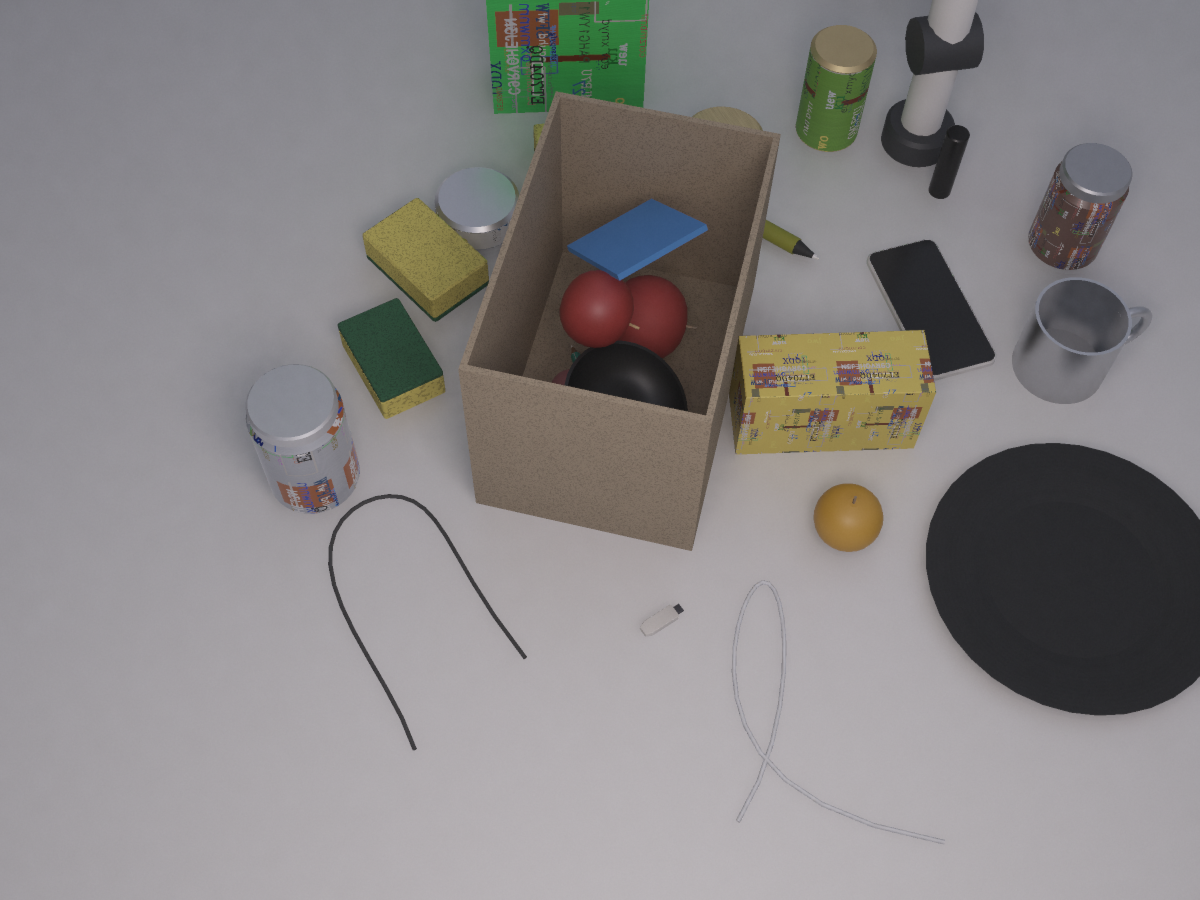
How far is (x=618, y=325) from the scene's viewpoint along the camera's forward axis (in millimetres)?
1217

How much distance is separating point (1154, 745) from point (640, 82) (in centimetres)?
82.1

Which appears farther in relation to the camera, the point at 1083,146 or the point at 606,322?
the point at 1083,146

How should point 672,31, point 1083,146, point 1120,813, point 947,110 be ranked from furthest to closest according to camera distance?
point 672,31, point 947,110, point 1083,146, point 1120,813

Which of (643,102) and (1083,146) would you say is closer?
(1083,146)

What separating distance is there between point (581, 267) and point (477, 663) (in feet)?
1.405

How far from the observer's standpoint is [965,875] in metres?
1.137

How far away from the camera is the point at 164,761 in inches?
46.27

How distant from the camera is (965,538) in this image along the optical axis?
1.276m

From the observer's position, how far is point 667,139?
4.153ft

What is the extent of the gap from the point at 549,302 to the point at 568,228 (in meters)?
0.075

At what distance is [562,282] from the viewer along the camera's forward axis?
4.662 feet

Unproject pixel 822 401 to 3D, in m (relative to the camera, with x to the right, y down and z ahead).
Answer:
(0.194, -0.042, 1.253)

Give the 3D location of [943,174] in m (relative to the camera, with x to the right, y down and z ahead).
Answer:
(0.348, -0.279, 1.452)

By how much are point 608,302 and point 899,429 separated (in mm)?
300

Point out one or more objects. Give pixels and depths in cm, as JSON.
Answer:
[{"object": "can", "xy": [477, 205], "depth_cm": 142.8}, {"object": "sponge", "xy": [391, 358], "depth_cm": 133.4}]

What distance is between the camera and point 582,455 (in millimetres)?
1177

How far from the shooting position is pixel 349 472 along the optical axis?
49.99 inches
